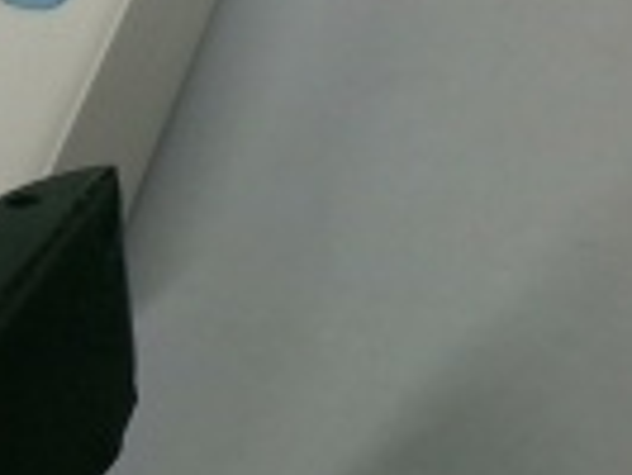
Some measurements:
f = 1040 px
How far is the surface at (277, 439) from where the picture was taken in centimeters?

Its depth is about 15.3 cm.

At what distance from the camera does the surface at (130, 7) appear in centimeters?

Estimated at 15.6 cm.

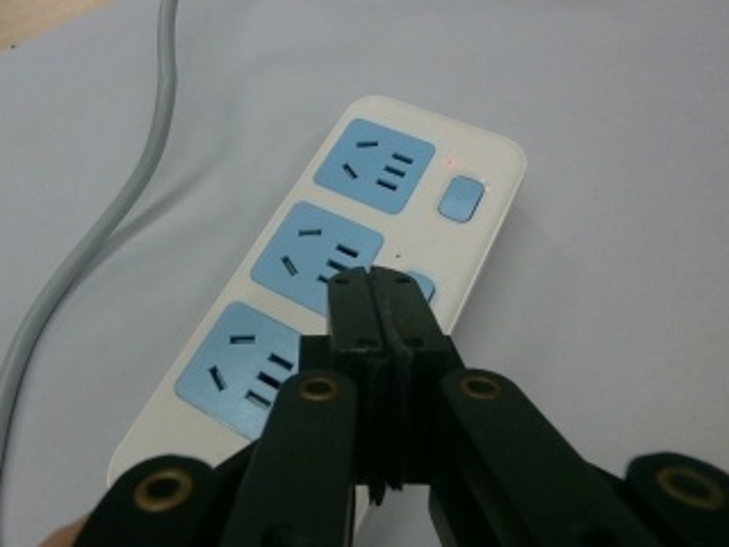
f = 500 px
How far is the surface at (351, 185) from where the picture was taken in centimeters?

Its depth is about 17.2 cm.

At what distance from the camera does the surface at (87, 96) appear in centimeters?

Estimated at 23.5 cm.

